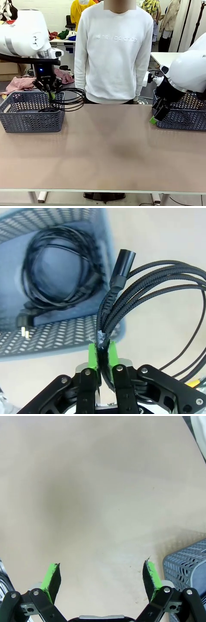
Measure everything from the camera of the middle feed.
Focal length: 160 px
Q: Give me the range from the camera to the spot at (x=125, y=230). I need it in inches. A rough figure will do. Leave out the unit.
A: 12
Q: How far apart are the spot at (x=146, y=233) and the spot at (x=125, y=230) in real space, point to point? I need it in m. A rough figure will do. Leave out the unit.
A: 0.05
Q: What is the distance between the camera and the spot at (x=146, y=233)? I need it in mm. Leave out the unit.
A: 302
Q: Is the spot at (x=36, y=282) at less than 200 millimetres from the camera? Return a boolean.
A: false
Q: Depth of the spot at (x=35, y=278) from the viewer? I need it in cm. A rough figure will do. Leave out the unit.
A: 30
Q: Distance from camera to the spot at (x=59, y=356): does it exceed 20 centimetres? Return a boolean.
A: true
